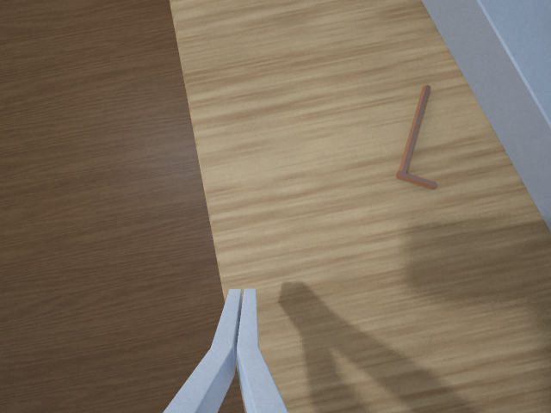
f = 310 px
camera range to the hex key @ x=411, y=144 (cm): 16.9
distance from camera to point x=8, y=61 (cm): 116.2
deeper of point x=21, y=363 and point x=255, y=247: point x=21, y=363
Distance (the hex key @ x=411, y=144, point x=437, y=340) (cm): 10.6
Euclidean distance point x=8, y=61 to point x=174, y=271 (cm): 101.8
